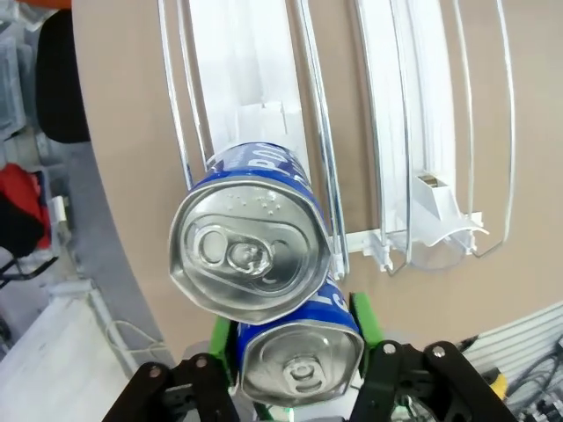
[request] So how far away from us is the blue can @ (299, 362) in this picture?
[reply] That's 10.4 cm.
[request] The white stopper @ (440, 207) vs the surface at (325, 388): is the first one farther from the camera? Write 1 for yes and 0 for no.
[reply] 1
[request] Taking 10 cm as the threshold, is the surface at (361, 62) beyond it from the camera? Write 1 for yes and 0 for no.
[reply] 1
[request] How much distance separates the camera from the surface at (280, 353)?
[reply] Looks like 10.5 cm.
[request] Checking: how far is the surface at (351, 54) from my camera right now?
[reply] It's 19.7 cm away.
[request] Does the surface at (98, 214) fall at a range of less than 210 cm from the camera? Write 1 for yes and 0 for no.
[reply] 1
